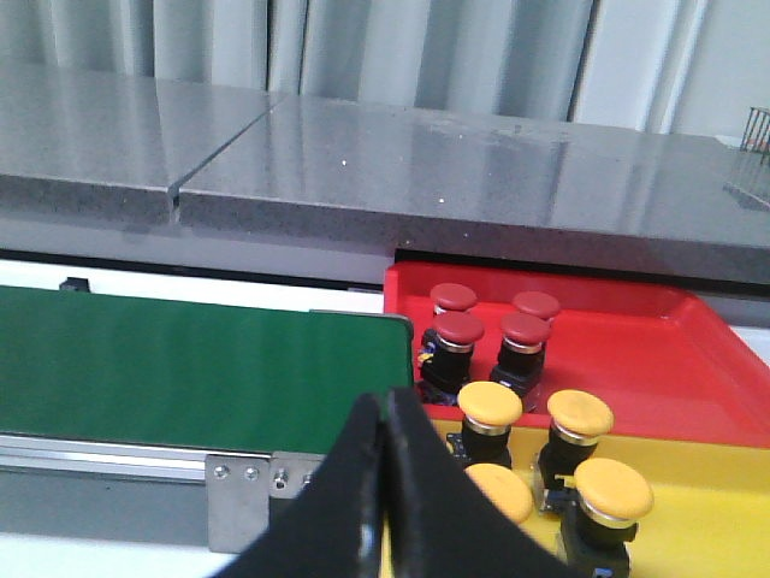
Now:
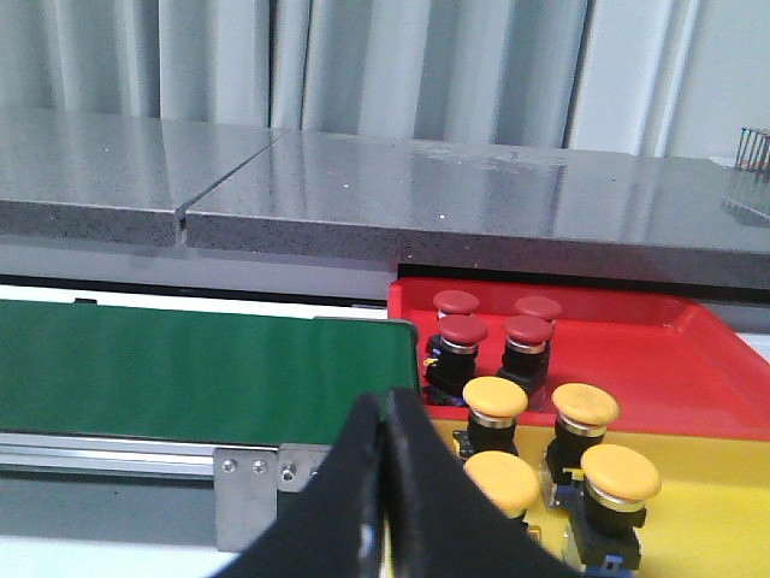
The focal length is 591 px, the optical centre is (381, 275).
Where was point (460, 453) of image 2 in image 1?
[454, 457]
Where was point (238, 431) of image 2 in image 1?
[231, 438]
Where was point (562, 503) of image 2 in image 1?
[553, 507]
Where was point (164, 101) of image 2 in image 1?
[158, 60]
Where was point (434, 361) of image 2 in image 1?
[430, 357]
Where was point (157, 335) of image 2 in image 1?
[149, 327]
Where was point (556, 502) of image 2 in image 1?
[547, 506]
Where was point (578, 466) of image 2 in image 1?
[570, 475]
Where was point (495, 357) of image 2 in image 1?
[490, 350]
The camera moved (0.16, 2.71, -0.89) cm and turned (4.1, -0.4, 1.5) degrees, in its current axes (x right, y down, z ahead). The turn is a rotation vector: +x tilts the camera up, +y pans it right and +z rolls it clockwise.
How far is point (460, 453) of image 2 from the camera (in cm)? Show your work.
Match in image 1: (454, 457)
Lens distortion: small
Without the rotation = (454, 457) rotated by (-4.1, 0.4, -1.5) degrees = (466, 503)
Disparity in y = 503 - 453 = 50 px
Pixels from centre = 503 - 275 = 228 px
Depth = (focal length * move down - pixels from centre * move ahead) / disparity = (591 * 2.71 - 228 * (-0.89)) / 50 = (1601.61 - (-202.92)) / 50 = 1804.53 / 50 = 36.1 cm
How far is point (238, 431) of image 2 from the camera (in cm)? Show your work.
Match in image 1: (231, 438)
Lens distortion: small
Without the rotation = (231, 438) rotated by (-4.1, 0.4, -1.5) degrees = (237, 488)
Disparity in y = 488 - 431 = 57 px
Pixels from centre = 488 - 275 = 213 px
Depth = (focal length * move down - pixels from centre * move ahead) / disparity = (591 * 2.71 - 213 * (-0.89)) / 57 = (1601.61 - (-189.57)) / 57 = 1791.18 / 57 = 31.4 cm
